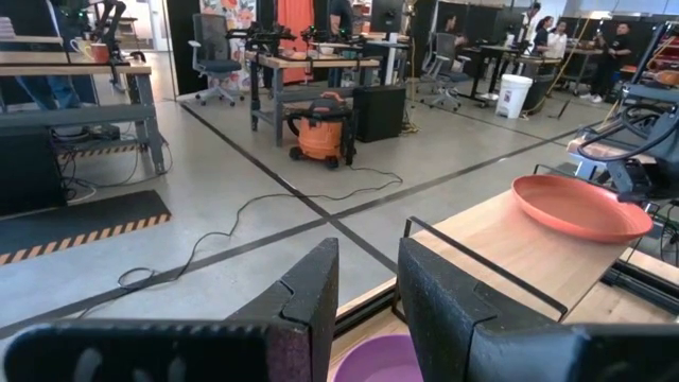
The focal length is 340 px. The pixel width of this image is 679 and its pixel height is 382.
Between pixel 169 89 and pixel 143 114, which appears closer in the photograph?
pixel 143 114

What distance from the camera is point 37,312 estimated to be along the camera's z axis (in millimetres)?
1531

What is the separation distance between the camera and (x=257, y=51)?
3438 millimetres

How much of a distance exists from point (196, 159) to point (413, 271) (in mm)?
3404

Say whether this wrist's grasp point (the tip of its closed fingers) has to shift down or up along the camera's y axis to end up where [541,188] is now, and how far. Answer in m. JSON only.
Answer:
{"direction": "up", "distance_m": 0.029}

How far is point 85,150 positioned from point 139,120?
1.406 ft

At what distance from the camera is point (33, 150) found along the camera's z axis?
2.116m

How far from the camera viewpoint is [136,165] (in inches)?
115.69

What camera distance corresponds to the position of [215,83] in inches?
203.20

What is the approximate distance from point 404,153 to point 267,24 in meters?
1.930

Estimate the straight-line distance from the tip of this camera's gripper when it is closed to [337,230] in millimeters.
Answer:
2246

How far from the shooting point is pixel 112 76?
2.505 metres

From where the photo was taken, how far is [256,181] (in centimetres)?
290.1

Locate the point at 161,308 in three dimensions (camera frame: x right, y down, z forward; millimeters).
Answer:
(-852, 542, 1615)

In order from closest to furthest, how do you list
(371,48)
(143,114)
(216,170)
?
(143,114) → (216,170) → (371,48)

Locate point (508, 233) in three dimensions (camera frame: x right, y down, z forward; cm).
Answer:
(24.7, 5.9, 50.6)

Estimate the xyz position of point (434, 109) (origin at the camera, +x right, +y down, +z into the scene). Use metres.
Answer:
(1.531, -1.389, 5.674)

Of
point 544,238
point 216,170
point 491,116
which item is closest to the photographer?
point 544,238

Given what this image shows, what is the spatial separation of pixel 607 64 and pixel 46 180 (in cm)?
701.0

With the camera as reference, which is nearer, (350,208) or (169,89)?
(350,208)

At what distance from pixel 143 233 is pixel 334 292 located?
2.384m

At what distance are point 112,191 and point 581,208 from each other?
287.3 centimetres

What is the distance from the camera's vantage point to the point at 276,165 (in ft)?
10.693

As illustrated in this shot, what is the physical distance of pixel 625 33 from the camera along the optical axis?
4.967m

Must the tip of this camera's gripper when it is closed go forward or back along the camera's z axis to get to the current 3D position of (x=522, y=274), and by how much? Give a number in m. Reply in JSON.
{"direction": "forward", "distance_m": 0.315}

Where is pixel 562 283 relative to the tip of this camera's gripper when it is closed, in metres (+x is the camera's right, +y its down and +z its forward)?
(0.258, 0.090, 0.303)
